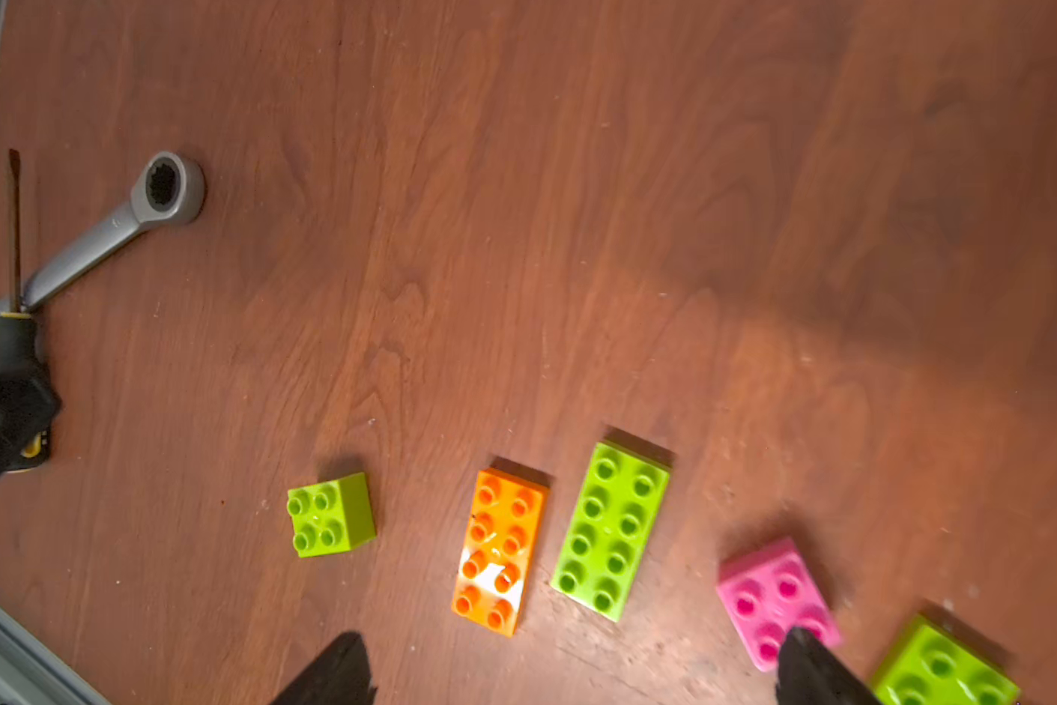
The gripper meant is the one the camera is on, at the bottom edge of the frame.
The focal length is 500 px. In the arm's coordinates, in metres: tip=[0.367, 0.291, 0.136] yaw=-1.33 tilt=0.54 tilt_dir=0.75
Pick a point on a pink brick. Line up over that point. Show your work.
Pink brick: pixel (768, 590)
Where the gripper would land: (666, 505)
Offset right in the image ≈ 0.039 m
Offset up in the image ≈ -0.021 m
Image right, in the arm's axes = (cos(yaw), sin(yaw)) = (cos(-1.33), sin(-1.33)) = (0.238, -0.971)
Image up, in the arm's axes = (-sin(yaw), cos(yaw)) = (0.971, 0.238)
Move = offset right * image right + offset up * image up = 0.039 * (0.238, -0.971) + (-0.021) * (0.971, 0.238) = (-0.011, -0.043) m
New position = tip + move = (0.367, 0.291) + (-0.011, -0.043) = (0.356, 0.248) m
Length of the move = sqrt((-0.011)^2 + (-0.043)^2) = 0.044 m
Lined up to begin with (within 0.02 m)? 0.044 >= 0.02, so no
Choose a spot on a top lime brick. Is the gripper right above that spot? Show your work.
Top lime brick: pixel (938, 687)
Where the gripper would land: (666, 505)
Offset right in the image ≈ 0.095 m
Offset up in the image ≈ -0.049 m
Image right, in the arm's axes = (cos(yaw), sin(yaw)) = (cos(-1.33), sin(-1.33)) = (0.238, -0.971)
Image up, in the arm's axes = (-sin(yaw), cos(yaw)) = (0.971, 0.238)
Move = offset right * image right + offset up * image up = 0.095 * (0.238, -0.971) + (-0.049) * (0.971, 0.238) = (-0.025, -0.104) m
New position = tip + move = (0.367, 0.291) + (-0.025, -0.104) = (0.342, 0.187) m
Length of the move = sqrt((-0.025)^2 + (-0.104)^2) = 0.107 m
Lined up (within 0.02 m)? 0.107 >= 0.02, so no
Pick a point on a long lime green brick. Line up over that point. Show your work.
Long lime green brick: pixel (623, 490)
Where the gripper would land: (666, 505)
Offset right in the image ≈ -0.017 m
Offset up in the image ≈ 0.007 m
Image right, in the arm's axes = (cos(yaw), sin(yaw)) = (cos(-1.33), sin(-1.33)) = (0.238, -0.971)
Image up, in the arm's axes = (-sin(yaw), cos(yaw)) = (0.971, 0.238)
Move = offset right * image right + offset up * image up = -0.017 * (0.238, -0.971) + 0.007 * (0.971, 0.238) = (0.003, 0.018) m
New position = tip + move = (0.367, 0.291) + (0.003, 0.018) = (0.370, 0.309) m
Length of the move = sqrt(0.003^2 + 0.018^2) = 0.018 m
Lined up to begin with (within 0.02 m)? 0.018 < 0.02, so yes
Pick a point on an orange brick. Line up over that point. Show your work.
Orange brick: pixel (508, 503)
Where the gripper would land: (666, 505)
Offset right in the image ≈ -0.068 m
Offset up in the image ≈ -0.002 m
Image right, in the arm's axes = (cos(yaw), sin(yaw)) = (cos(-1.33), sin(-1.33)) = (0.238, -0.971)
Image up, in the arm's axes = (-sin(yaw), cos(yaw)) = (0.971, 0.238)
Move = offset right * image right + offset up * image up = -0.068 * (0.238, -0.971) + (-0.002) * (0.971, 0.238) = (-0.018, 0.066) m
New position = tip + move = (0.367, 0.291) + (-0.018, 0.066) = (0.349, 0.357) m
Length of the move = sqrt((-0.018)^2 + 0.066^2) = 0.068 m
Lined up to begin with (within 0.02 m)? 0.068 >= 0.02, so no
